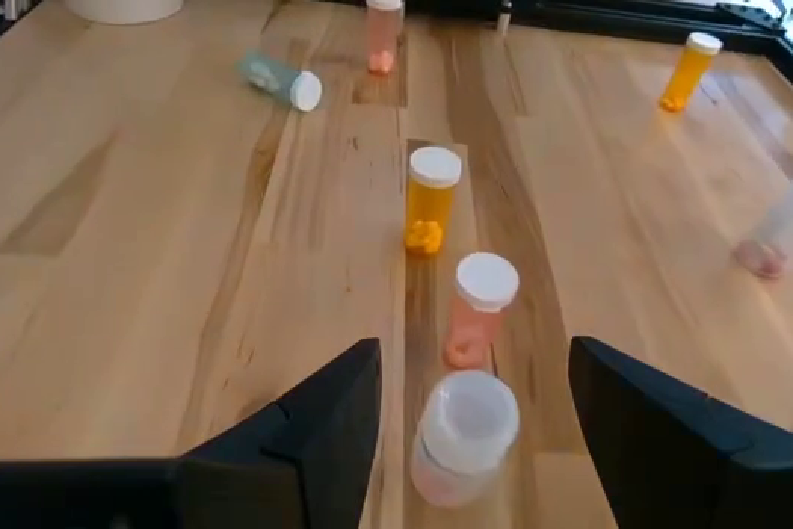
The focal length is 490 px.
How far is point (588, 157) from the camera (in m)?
0.37
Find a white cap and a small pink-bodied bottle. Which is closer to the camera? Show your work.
White cap: pixel (435, 160), depth: about 24.7 cm
Small pink-bodied bottle: pixel (485, 272), depth: about 20.2 cm
Compare the depths: 20.2 < 24.7
Closer: small pink-bodied bottle
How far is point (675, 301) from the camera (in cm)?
28.8
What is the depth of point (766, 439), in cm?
6.3
